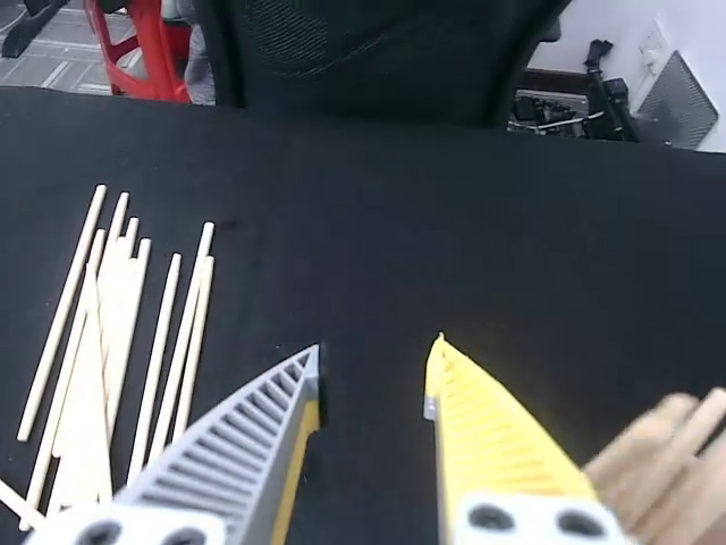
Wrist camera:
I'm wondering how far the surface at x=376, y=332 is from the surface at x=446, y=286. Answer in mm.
approx. 61 mm
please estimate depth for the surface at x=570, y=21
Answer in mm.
approx. 1534 mm
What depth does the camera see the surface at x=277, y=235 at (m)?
approx. 0.368 m
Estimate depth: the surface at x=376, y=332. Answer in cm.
approx. 32.3 cm
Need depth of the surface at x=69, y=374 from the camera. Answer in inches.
approx. 11.7 in
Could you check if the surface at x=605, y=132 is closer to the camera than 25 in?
no
